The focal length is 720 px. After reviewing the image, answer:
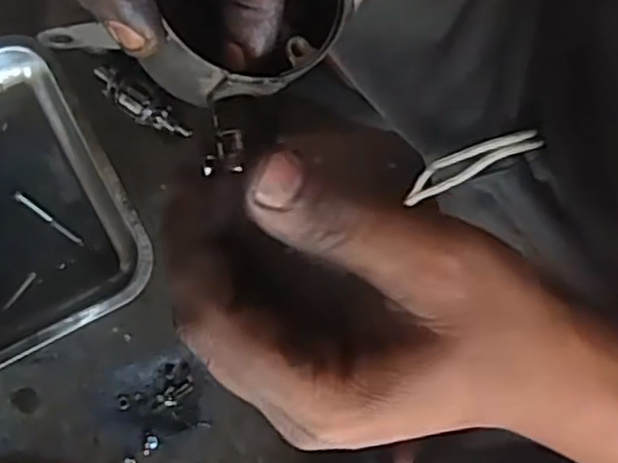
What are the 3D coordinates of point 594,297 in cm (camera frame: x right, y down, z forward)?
(12.8, 3.0, 35.5)

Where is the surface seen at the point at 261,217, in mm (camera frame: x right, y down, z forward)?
(-13, -4, 186)

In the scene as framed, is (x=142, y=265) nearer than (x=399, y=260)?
No

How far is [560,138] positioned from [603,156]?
0.078ft

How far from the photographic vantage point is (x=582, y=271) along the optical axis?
359 millimetres

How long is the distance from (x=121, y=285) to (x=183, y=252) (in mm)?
408

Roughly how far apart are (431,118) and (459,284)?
0.244m

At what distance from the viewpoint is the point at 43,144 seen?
617 mm

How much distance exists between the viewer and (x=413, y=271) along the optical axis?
0.194 metres

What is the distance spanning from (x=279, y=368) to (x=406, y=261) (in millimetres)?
43

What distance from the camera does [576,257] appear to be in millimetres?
361

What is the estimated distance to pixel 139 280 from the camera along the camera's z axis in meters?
0.585

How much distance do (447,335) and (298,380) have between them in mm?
41

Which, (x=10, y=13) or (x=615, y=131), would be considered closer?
(x=615, y=131)

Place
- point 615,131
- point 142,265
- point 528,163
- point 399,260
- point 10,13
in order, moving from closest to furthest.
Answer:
point 399,260
point 615,131
point 528,163
point 142,265
point 10,13

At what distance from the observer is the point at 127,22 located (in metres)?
0.174

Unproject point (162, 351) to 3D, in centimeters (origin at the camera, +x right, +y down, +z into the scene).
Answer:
(-12.7, 10.4, 61.1)

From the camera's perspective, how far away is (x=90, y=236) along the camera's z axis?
60.2 cm

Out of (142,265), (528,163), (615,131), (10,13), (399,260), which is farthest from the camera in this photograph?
(10,13)

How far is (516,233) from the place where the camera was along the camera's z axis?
0.389 m

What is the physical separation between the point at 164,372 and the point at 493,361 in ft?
1.478

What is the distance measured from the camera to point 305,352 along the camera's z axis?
0.648 ft
